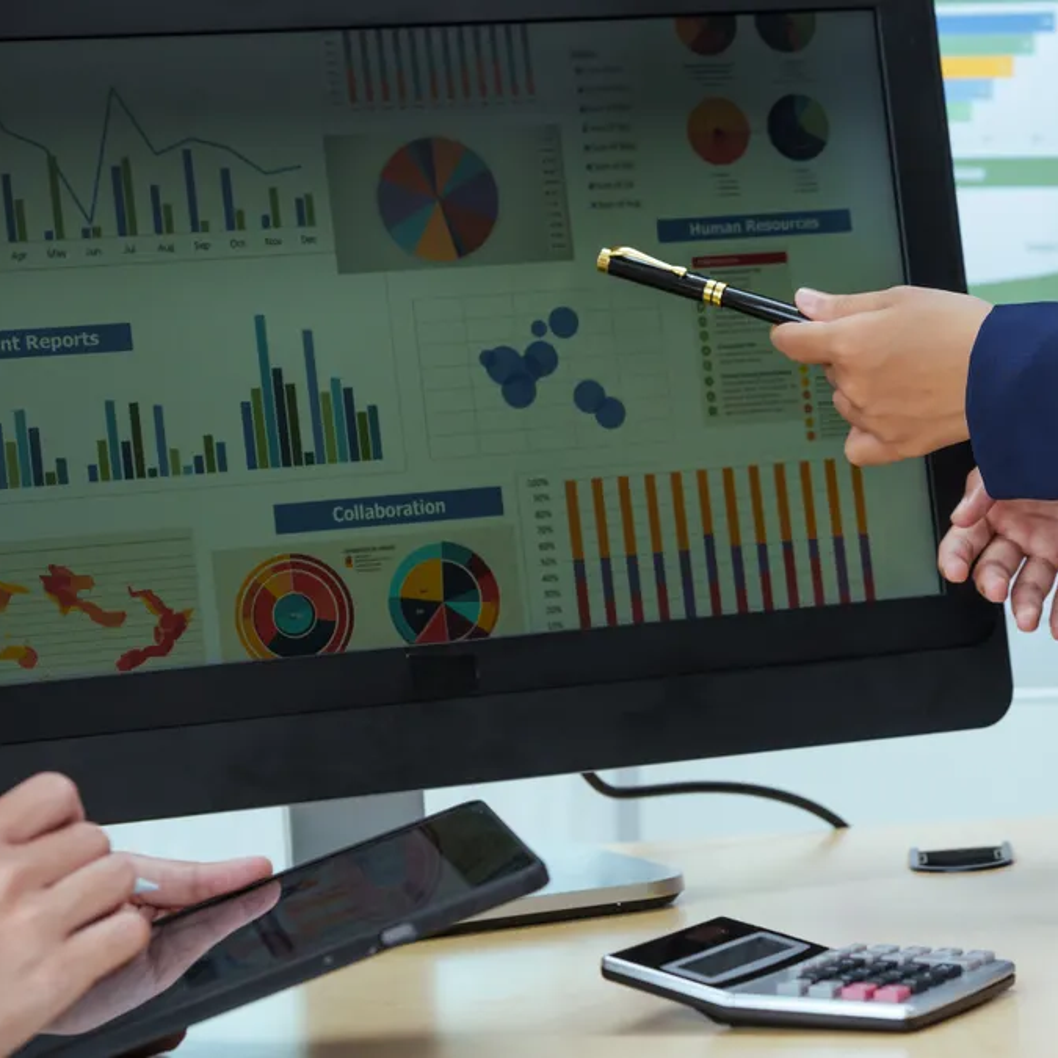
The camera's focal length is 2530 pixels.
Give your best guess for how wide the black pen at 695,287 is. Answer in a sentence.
Side to side, the width of the black pen at 695,287 is about 1.2 centimeters.
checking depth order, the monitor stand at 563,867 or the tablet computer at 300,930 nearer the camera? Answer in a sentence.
In the depth comparison of the monitor stand at 563,867 and the tablet computer at 300,930, the closer one is the tablet computer.
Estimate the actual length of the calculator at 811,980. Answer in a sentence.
Measured along its longest side, the calculator at 811,980 is about 16.5 centimeters.
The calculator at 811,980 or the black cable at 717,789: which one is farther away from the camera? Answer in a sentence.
Depth comparison of the calculator at 811,980 and the black cable at 717,789: the farther is the black cable.
